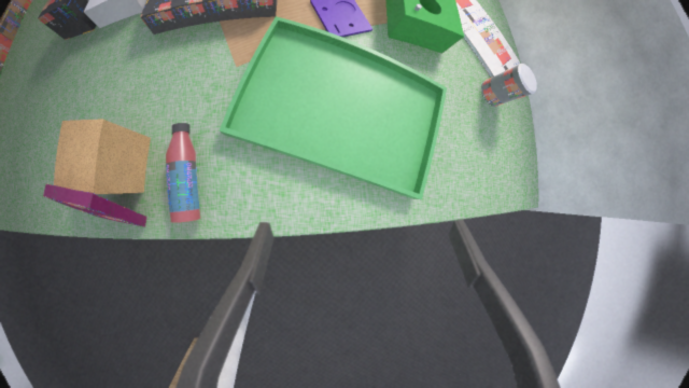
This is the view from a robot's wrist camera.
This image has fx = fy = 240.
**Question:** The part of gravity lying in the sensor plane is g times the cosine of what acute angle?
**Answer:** 76°

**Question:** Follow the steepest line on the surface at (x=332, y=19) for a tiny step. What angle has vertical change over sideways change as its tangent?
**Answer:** 1°

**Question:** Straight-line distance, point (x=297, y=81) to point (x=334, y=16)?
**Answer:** 158 mm

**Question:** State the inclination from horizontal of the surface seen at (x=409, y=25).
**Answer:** 90°

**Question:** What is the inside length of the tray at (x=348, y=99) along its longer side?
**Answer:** 318 mm

